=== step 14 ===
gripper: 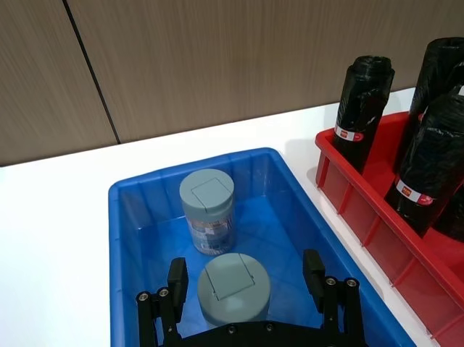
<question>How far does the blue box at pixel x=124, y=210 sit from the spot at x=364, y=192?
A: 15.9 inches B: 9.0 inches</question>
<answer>B</answer>
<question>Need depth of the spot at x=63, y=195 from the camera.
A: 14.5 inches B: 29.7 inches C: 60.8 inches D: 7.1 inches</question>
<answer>A</answer>
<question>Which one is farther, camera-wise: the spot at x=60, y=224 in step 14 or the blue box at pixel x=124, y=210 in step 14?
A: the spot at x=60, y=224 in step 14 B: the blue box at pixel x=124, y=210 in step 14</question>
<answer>A</answer>
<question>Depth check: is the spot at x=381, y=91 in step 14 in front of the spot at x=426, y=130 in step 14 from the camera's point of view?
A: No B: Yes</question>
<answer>A</answer>
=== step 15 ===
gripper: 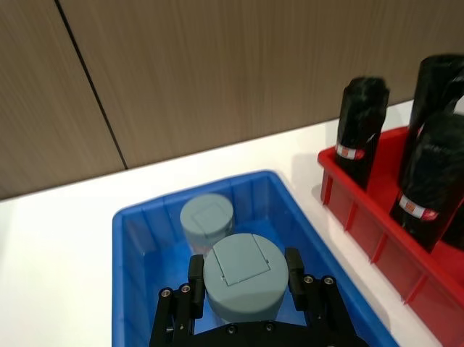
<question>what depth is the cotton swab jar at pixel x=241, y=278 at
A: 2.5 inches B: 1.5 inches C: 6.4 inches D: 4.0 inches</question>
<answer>C</answer>
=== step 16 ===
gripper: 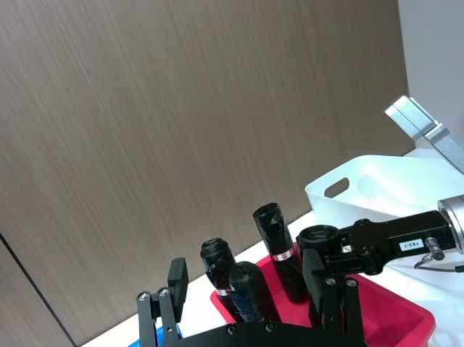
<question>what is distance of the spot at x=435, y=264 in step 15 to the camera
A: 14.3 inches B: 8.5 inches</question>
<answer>B</answer>
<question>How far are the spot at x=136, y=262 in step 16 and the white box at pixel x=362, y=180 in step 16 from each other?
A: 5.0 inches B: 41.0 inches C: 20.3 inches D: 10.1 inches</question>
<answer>C</answer>
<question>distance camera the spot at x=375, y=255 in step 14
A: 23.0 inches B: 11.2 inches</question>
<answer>B</answer>
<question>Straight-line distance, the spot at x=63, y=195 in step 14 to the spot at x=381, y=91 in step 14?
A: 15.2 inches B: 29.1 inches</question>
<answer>A</answer>
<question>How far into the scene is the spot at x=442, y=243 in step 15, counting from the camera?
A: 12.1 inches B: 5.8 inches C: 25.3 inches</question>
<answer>A</answer>
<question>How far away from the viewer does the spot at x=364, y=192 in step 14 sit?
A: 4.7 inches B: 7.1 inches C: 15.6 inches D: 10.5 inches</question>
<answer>D</answer>
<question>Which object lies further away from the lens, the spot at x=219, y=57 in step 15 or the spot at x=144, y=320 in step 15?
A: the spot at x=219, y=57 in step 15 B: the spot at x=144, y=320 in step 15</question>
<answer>A</answer>
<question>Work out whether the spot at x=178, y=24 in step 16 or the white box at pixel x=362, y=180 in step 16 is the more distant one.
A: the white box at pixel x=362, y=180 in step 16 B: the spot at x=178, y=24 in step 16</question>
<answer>A</answer>
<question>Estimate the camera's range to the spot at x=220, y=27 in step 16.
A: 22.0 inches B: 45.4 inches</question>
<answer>A</answer>
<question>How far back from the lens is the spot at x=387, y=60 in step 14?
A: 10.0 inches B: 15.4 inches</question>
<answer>A</answer>
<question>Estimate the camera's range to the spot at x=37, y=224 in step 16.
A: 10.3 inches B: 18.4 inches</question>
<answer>B</answer>
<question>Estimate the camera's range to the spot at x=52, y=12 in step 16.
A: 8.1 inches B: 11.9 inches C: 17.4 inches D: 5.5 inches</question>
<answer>C</answer>
